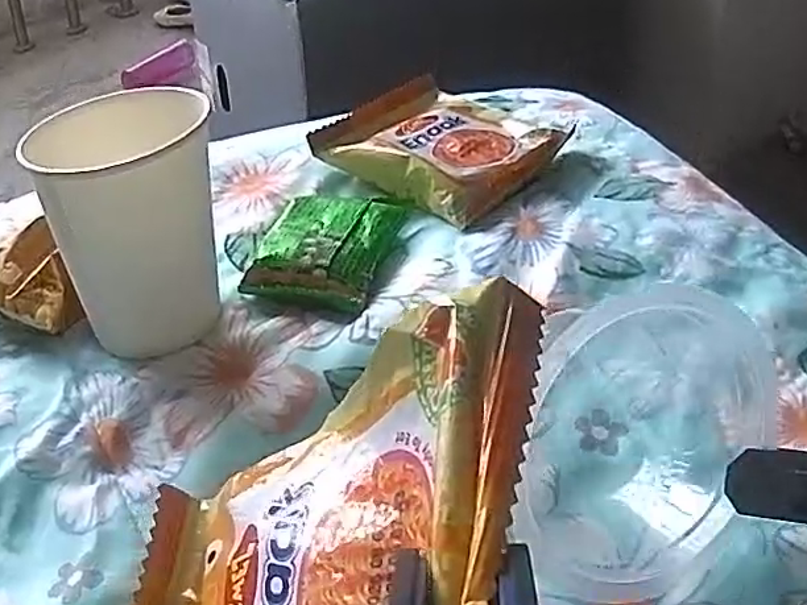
Q1. Would a gripper starting at the right edge of the image have less or more risk of hitting the white paper cup at pixel (x=132, y=223) than one at the left edge?
A1. less

Q2. If you crop this photo a little at a time from the top edge, which of the yellow Enaak snack wrapper at pixel (x=330, y=539) or the green wrapper at pixel (x=330, y=249) gets cut off first?
A2. the green wrapper

Q3. With pixel x increasing to the right, is the image centre's x minus the white paper cup at pixel (x=132, y=223)'s x-coordinate positive or negative?
A3. positive

Q4. Moving straight from the camera at a steady speed, which of the yellow Enaak snack wrapper at pixel (x=330, y=539) or the white paper cup at pixel (x=132, y=223) would be reached later?
A4. the white paper cup

